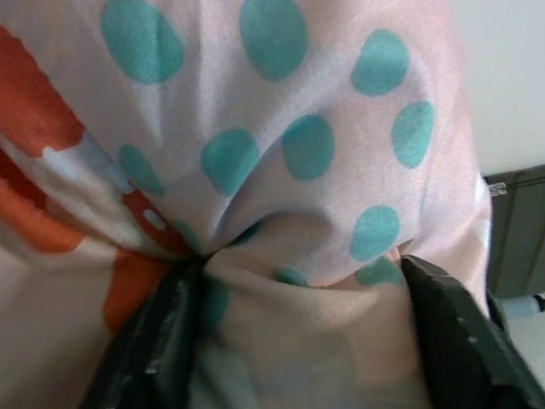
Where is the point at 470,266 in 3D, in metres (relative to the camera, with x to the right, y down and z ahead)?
(0.069, 0.022, 0.131)

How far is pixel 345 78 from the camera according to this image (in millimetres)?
73

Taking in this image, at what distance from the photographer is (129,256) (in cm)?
10.3

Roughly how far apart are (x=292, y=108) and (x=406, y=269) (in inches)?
1.74

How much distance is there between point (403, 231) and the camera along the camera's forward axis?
0.285 ft

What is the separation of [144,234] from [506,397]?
86 mm

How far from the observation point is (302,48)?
68mm

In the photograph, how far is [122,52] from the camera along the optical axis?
67 millimetres

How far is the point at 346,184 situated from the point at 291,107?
1.8 centimetres

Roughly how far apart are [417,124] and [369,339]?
1.97 inches

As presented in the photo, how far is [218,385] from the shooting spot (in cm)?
9.2

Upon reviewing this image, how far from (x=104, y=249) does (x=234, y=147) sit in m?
0.053

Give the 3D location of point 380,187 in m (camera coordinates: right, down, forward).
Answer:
(0.022, -0.003, 0.078)

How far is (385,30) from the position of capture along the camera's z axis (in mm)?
71

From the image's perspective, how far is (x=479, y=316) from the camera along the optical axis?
3.06 inches

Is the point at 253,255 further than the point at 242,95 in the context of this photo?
Yes

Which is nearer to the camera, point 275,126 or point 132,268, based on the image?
point 275,126

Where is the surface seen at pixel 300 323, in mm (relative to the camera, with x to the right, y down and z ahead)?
(7, 28, 90)

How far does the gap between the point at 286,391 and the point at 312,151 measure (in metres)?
0.056

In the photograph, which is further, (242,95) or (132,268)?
(132,268)

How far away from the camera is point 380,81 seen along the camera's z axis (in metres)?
0.073
